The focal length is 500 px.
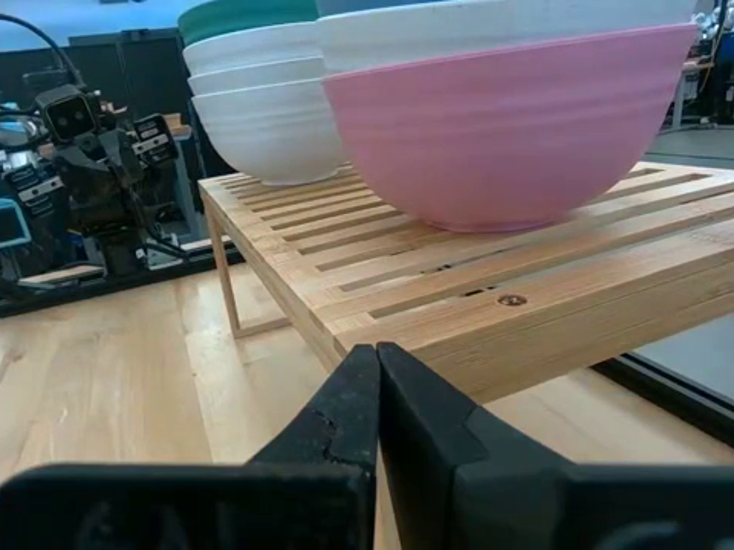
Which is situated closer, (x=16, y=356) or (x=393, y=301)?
(x=393, y=301)

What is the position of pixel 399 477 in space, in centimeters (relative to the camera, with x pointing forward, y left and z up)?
(8.3, -0.5, -3.4)

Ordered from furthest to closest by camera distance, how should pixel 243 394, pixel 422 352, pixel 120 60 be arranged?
pixel 120 60 > pixel 243 394 > pixel 422 352

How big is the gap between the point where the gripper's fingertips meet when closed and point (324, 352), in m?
0.051

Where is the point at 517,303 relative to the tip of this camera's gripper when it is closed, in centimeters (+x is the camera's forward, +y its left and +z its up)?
(4.7, -4.5, 1.1)

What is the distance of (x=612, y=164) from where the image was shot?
18.5cm

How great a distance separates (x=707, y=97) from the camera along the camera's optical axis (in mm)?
5798

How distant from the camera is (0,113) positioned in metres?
2.222

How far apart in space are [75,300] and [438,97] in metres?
0.667

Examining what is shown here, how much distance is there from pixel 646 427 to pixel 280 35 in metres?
0.361

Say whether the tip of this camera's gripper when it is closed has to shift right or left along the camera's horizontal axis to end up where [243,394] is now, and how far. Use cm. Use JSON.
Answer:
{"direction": "left", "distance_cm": 10.7}

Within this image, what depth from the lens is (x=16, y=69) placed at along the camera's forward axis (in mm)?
3545

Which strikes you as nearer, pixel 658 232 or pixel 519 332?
pixel 519 332

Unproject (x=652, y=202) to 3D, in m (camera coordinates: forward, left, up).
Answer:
(0.242, -0.132, 0.034)

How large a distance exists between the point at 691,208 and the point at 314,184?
0.793 ft

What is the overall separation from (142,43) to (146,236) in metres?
3.906

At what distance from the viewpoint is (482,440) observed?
65 mm

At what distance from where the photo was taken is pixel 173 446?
1.174ft

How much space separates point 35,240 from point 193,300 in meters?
2.304

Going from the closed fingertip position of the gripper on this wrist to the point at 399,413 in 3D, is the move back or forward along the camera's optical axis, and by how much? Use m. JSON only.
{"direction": "back", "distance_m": 0.029}

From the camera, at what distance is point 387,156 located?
0.195 metres

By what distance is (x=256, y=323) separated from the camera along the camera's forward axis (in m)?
0.539

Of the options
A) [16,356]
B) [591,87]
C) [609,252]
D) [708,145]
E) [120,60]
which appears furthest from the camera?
[708,145]

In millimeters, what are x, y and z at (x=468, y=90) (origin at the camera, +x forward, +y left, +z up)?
(172, -34, 63)

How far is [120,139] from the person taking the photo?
0.524 m

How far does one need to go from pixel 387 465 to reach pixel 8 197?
110.67 inches

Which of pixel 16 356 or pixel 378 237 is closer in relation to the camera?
pixel 378 237
